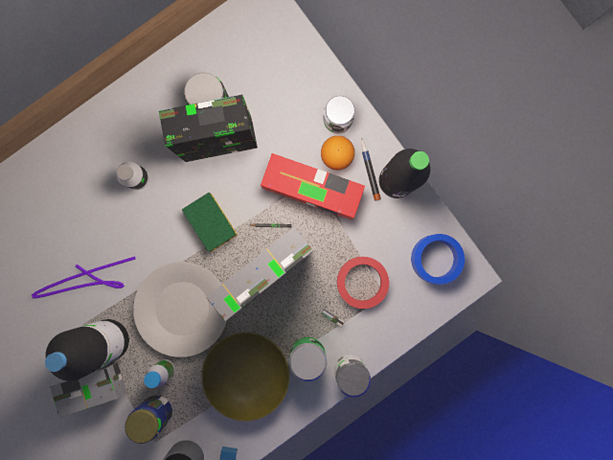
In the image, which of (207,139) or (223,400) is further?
(223,400)

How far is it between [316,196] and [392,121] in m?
1.016

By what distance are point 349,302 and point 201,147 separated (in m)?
0.433

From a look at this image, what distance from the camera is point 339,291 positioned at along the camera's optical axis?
1.431 meters

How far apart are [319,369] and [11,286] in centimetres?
67.0

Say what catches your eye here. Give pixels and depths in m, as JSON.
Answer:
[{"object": "box", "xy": [88, 390], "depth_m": 1.371}]

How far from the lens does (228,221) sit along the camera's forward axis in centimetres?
142.7

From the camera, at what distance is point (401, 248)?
4.789ft

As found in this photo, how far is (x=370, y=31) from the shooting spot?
7.672 feet

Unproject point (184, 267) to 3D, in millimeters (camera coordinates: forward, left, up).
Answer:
(1441, 253, -78)

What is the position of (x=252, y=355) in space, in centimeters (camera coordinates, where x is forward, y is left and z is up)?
(144.6, 11.3, -26.0)

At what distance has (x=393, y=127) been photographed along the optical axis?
7.627 ft

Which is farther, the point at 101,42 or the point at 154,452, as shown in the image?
the point at 101,42

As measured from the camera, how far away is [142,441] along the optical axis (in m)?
1.306

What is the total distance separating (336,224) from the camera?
1.461m

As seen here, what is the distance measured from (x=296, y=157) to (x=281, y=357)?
418 mm

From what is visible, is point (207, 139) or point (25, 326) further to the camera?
point (25, 326)

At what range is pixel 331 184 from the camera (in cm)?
139.3
